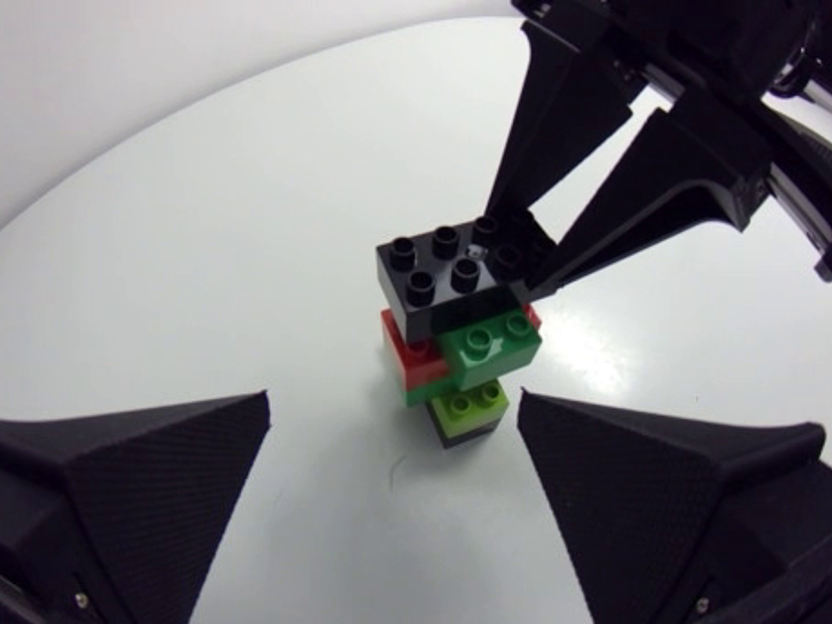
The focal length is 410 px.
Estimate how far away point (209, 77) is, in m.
0.519
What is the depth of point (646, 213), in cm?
9.6
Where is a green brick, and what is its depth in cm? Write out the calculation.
Position in the image: (488, 347)
Edge pixels: (450, 364), (534, 330)
Span in pixels = sqrt((534 - 450)**2 + (364 - 330)**2) = 91 px
True span ~ 3.3 cm
Depth = focal length * true span / span in pixels = 410 * 3.3 / 91 = 14.9 cm
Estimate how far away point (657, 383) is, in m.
0.224
